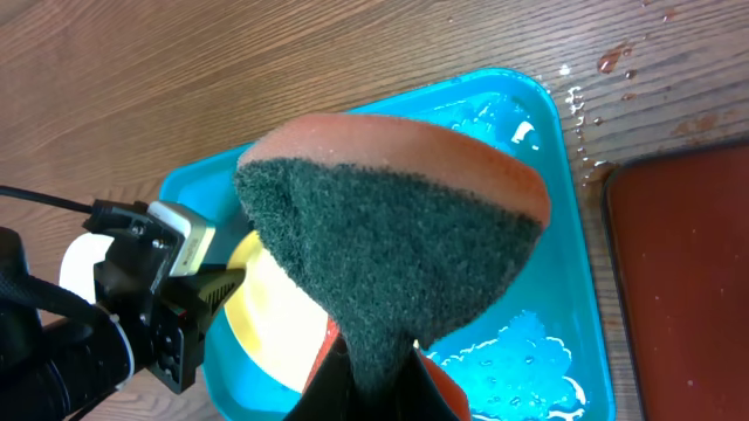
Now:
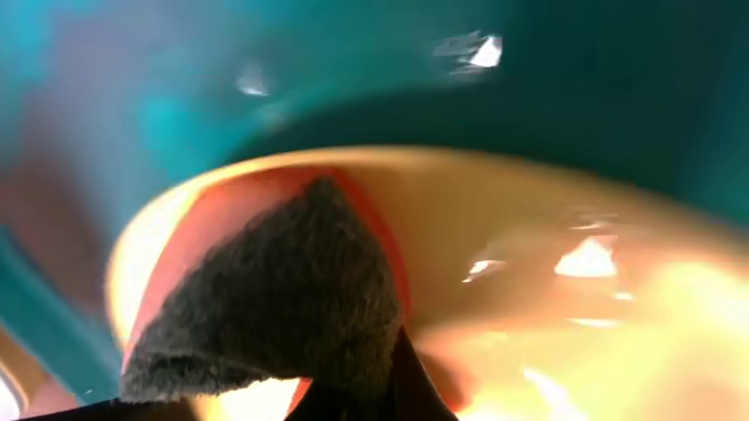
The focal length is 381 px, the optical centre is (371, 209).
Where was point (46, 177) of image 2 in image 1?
[233, 226]
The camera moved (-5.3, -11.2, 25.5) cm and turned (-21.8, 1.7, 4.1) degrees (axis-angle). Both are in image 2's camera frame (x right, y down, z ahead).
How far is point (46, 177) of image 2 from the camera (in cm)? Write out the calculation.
Match in image 1: (233, 226)
Lens distortion: small
Corrected for the turn = (233, 226) rotated by (21.8, -1.7, -4.1) degrees = (208, 87)
Disparity in x = 208 - 46 = 162 px
Pixels from centre = 208 - 371 = -163 px
Depth = (focal length · move right - pixels from centre · move ahead) / disparity = (381 · (-5.3) - (-163) · 25.5) / 162 = (-2019.3 - (-4156.5)) / 162 = 2137.2 / 162 = 13.2 cm
